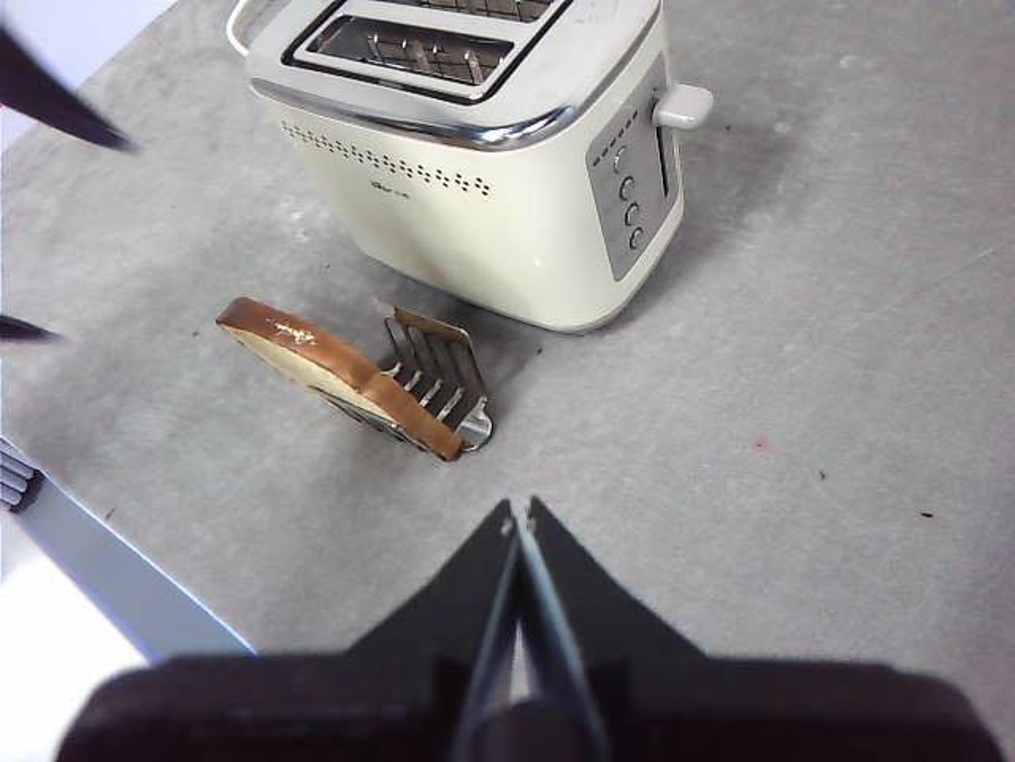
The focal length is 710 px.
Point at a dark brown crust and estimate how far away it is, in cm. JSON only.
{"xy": [248, 316], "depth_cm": 36.4}
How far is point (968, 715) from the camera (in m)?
0.054
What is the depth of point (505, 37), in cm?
37.1
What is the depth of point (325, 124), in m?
0.408
